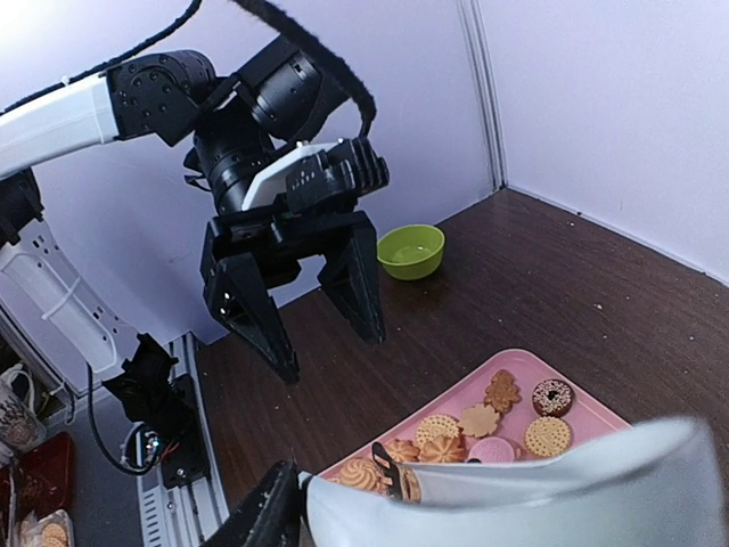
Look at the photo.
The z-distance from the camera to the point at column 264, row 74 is 9 inches.
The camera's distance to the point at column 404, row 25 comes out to 23 inches.
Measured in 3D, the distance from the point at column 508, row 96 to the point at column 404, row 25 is 10 inches.
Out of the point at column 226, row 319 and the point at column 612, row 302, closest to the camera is the point at column 226, row 319.
